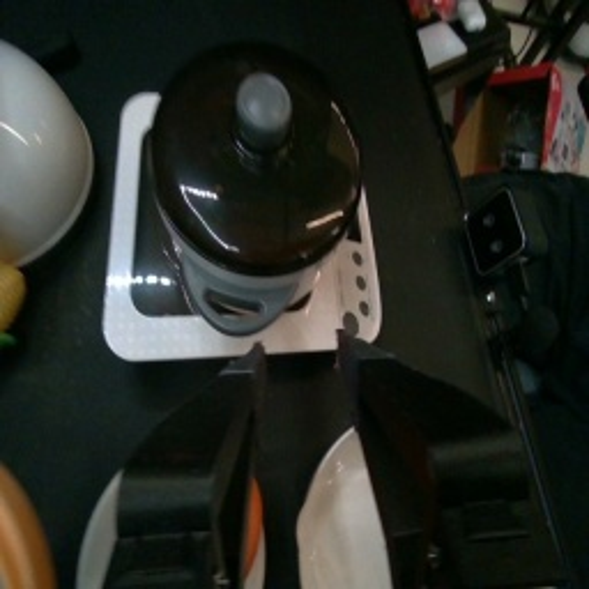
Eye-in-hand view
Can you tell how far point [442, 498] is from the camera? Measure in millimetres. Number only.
71
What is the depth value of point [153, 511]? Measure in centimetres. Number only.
6.8
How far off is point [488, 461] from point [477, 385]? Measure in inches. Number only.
9.8
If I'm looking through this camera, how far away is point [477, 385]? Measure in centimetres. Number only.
29.3
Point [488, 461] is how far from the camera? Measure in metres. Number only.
0.072
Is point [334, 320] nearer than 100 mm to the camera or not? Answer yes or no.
no
